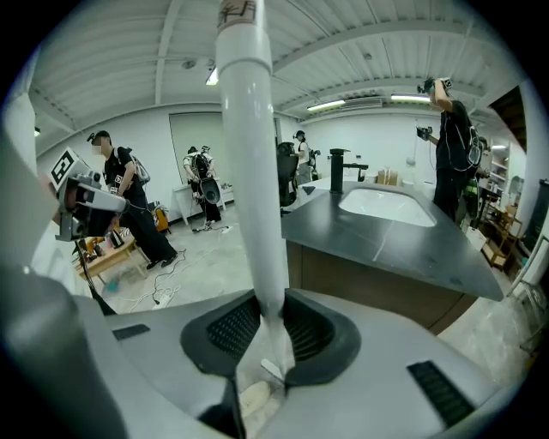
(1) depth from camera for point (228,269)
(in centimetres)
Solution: 123.4 cm
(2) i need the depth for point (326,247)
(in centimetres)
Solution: 19.9 cm
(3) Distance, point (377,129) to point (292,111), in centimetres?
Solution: 274.5 cm
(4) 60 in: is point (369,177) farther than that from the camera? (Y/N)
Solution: Y
